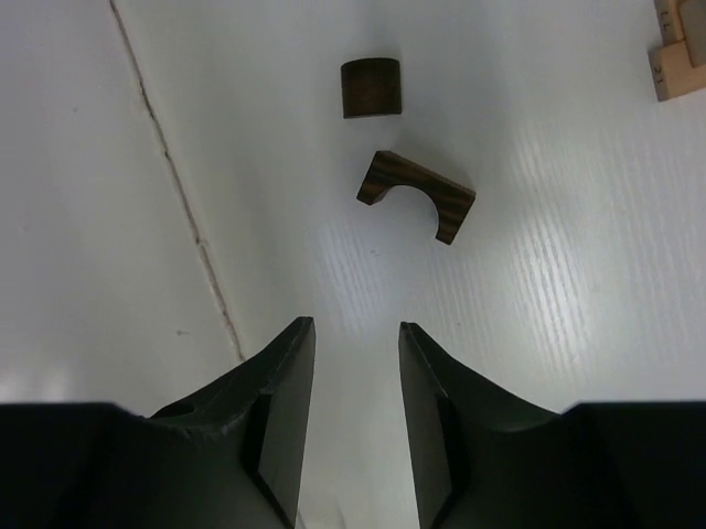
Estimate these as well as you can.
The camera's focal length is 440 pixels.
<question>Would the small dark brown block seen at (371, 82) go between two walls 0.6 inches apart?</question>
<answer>no</answer>
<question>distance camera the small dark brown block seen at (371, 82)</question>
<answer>0.240 metres</answer>
